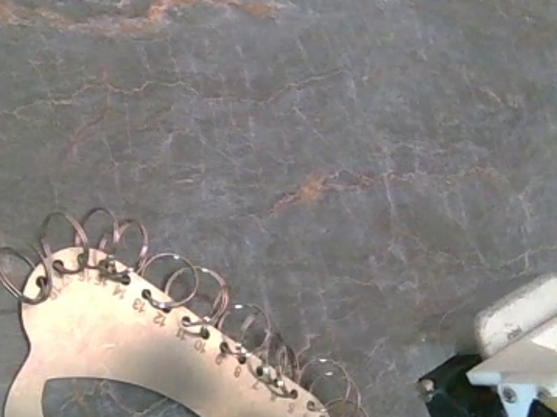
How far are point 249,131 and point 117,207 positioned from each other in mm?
84

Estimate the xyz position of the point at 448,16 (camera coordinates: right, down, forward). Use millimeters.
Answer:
(121, -138, 452)

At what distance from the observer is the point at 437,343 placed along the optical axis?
344mm

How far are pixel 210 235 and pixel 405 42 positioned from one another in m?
0.21

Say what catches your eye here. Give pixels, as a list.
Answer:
- keyring (112, 344)

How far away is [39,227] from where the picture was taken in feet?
0.70

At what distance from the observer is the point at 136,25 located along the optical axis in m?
0.27

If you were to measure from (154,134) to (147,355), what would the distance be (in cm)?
9.2

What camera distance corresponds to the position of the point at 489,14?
19.43 inches

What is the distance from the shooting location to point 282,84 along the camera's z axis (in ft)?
1.04

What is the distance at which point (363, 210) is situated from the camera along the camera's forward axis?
1.089 ft

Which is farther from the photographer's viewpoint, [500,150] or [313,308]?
[500,150]

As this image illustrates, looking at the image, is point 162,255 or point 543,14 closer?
point 162,255

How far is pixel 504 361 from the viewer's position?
154 mm

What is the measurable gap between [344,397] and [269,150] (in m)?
0.12

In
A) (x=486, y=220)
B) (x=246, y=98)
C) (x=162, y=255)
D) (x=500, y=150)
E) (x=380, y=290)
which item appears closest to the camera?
(x=162, y=255)

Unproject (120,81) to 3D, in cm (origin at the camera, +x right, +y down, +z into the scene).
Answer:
(-6.6, -5.3, 25.2)

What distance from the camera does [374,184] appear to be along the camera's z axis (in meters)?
0.34
